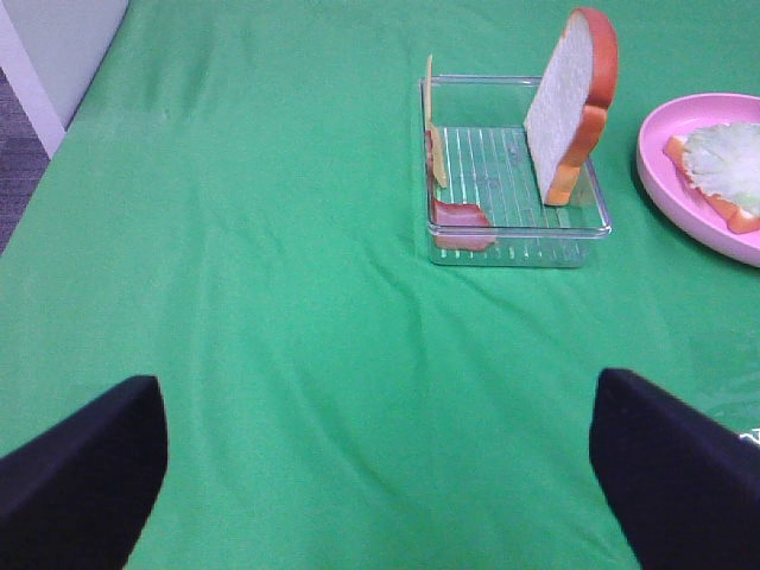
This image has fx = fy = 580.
* **finger-to-green cloth at pixel (378, 409) gap (cm):** 27
* **fingertip line-up move for the bread slice at pixel (565, 119) (cm; use signs: + is left and up):** -15, 1
* **fingertips to the bread slice at pixel (565, 119) along approach axis (cm):** 37
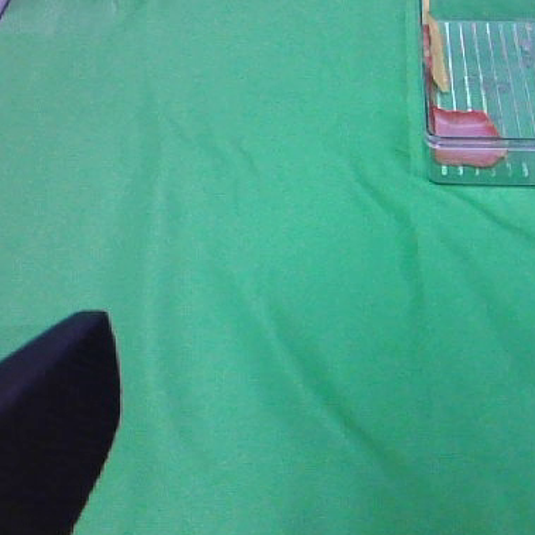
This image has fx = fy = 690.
* **finger-to-green cloth at pixel (370, 352) gap (cm):** 27
